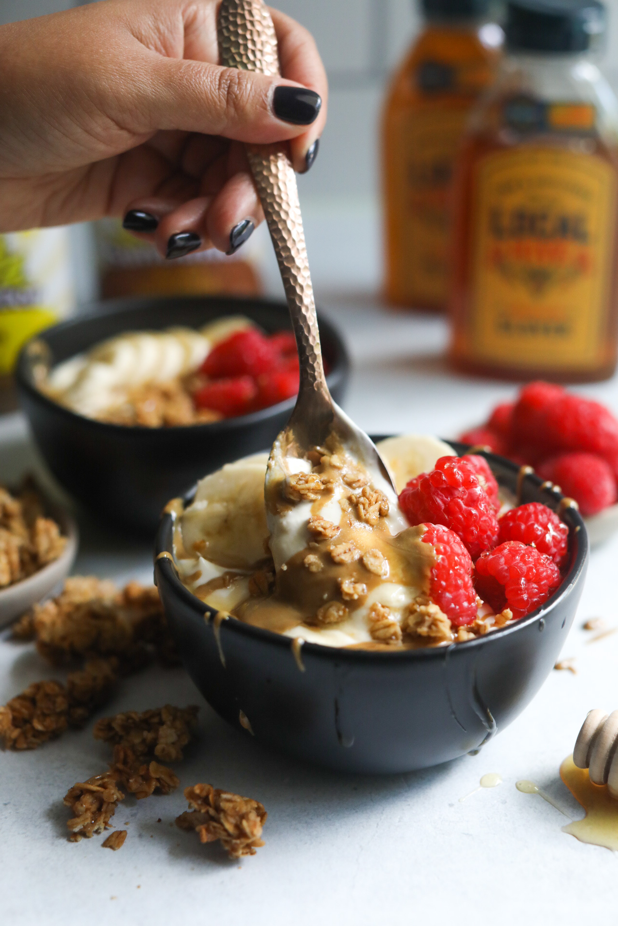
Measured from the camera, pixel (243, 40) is 0.421 m away.
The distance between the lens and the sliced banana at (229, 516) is 0.396 m.
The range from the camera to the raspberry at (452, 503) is 0.378 m.
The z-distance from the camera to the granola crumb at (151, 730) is 0.394 m.
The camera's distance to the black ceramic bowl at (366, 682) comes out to 0.343 m.
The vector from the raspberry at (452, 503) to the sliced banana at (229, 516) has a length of 0.065 m.
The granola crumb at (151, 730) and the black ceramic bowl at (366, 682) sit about 0.082 m from each other.
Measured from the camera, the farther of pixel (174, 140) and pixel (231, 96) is pixel (174, 140).
